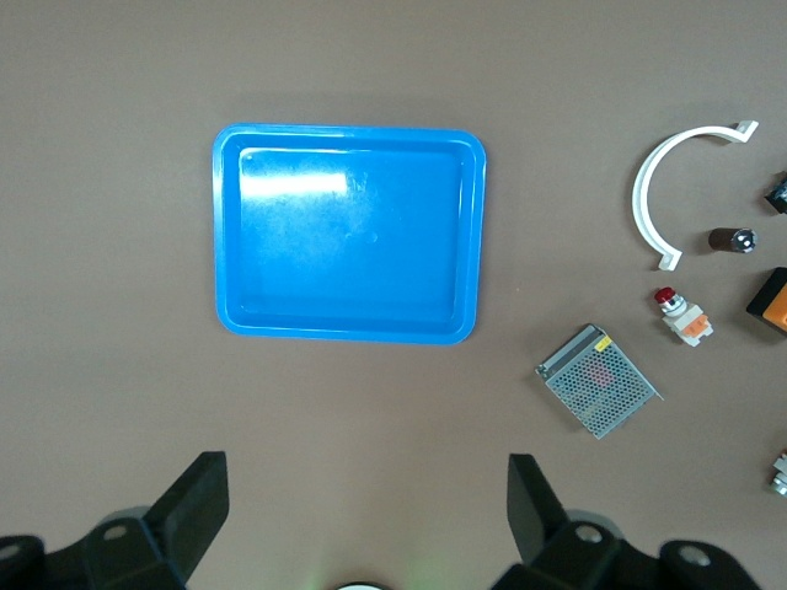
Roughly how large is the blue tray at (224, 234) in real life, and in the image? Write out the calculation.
True size ~ 33.4 cm
Edges: (215, 228), (481, 239)
Size in the image = sqrt((481 - 215)**2 + (239 - 228)**2) = 266 px
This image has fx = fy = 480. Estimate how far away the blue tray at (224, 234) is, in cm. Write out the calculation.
Depth = focal length * true size / size in the image = 480 * 33.4 / 266 = 60.3 cm
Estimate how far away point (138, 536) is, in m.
0.10
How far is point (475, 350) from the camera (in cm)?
64.8
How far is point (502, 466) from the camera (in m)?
0.68
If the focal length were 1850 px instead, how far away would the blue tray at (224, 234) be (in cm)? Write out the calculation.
Depth = focal length * true size / size in the image = 1850 * 33.4 / 266 = 232.3 cm
